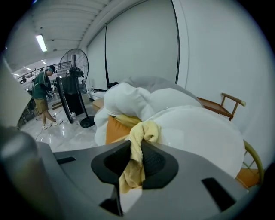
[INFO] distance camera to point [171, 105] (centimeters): 19.5
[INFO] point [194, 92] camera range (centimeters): 54.9
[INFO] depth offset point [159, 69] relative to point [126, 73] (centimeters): -38.6
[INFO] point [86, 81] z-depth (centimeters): 261.6
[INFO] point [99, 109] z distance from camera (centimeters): 88.4
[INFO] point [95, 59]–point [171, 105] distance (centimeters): 272.9
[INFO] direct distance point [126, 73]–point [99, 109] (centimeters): 85.5
